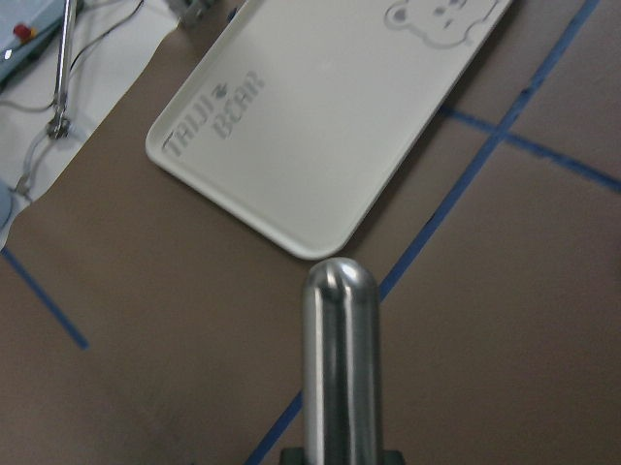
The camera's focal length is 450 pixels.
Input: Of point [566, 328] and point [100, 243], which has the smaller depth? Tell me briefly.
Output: Point [566, 328], by the look of it.
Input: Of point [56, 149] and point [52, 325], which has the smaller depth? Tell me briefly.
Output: Point [52, 325], by the look of it.
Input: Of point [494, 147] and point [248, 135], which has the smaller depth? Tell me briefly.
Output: Point [494, 147], by the look of it.
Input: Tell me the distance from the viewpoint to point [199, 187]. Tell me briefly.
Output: Somewhere near 42.9 cm.
